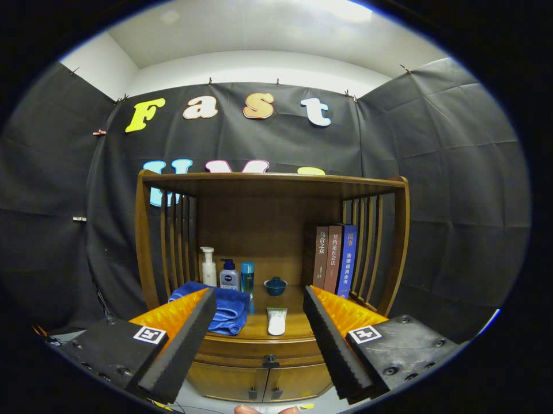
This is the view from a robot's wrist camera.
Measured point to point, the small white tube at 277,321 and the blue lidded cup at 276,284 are 17.6 centimeters apart.
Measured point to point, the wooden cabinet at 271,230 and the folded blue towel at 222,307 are 35.8 centimeters apart.
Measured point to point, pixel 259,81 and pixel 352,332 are 164.2 centimeters apart.
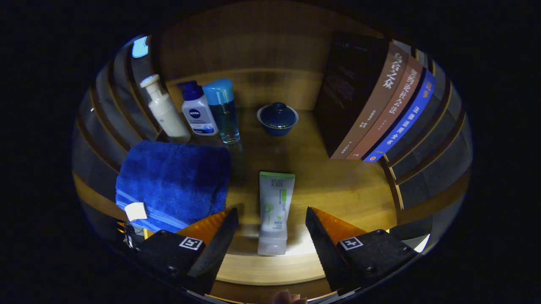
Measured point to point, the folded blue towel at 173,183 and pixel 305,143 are 23.8 centimeters apart.
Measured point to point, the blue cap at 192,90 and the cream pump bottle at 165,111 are 6.3 centimeters apart.
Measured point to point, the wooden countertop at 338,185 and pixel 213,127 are 26.0 centimeters apart.
